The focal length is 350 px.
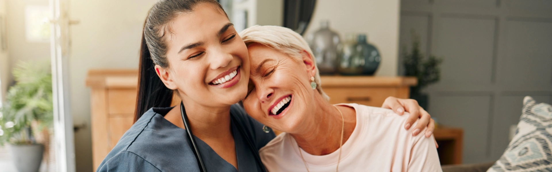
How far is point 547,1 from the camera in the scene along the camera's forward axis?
4.17m

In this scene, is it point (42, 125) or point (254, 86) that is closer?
point (254, 86)

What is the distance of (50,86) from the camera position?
275 centimetres

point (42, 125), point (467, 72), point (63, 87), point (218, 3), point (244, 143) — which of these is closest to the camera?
point (218, 3)

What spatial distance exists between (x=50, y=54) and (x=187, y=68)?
8.76 ft

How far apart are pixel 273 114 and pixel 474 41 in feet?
12.2

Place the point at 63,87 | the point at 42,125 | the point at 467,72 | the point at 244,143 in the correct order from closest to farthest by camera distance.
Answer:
the point at 244,143 < the point at 63,87 < the point at 42,125 < the point at 467,72

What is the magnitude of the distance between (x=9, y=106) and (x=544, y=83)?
5.58m

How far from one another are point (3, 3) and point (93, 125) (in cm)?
154

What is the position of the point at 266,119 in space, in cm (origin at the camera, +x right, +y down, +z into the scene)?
(-3, 11, 112)

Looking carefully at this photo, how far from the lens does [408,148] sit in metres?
1.12

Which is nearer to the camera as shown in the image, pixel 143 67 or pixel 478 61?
pixel 143 67

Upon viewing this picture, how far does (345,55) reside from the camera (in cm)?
275

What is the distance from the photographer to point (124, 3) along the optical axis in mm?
2945

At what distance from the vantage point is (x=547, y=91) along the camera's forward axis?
430cm

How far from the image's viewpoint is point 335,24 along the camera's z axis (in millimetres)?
3055

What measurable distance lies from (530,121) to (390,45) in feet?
6.75

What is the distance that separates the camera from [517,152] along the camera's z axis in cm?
114

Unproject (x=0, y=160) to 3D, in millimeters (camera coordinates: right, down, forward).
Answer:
(-2173, 587, 2732)

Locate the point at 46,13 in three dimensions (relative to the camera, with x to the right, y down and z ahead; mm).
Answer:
(-1931, -616, 2916)

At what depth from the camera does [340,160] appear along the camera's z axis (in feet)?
3.89

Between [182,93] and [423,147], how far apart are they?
781 mm
